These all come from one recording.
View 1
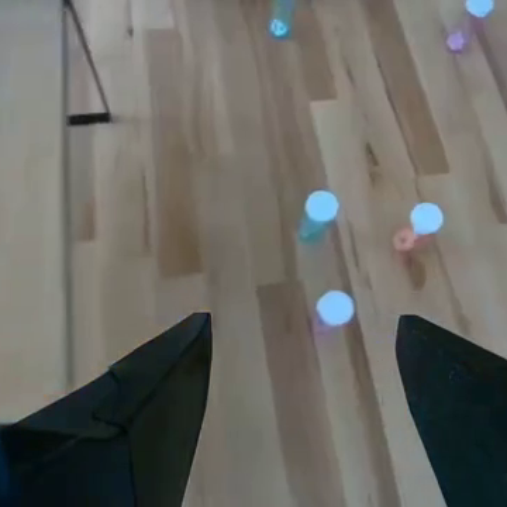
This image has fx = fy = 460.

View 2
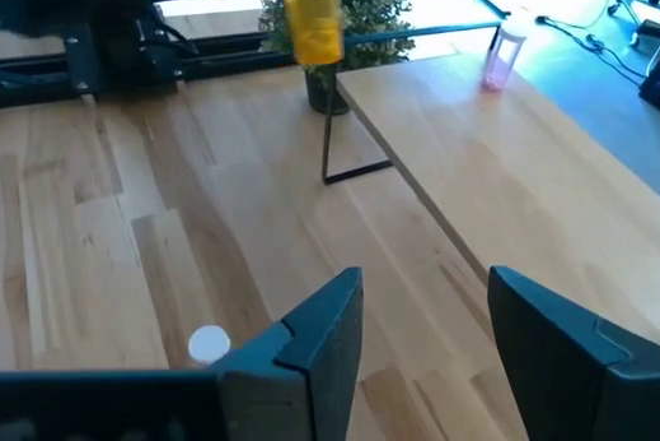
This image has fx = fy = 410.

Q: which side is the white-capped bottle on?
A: left
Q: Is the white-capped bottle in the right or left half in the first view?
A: right
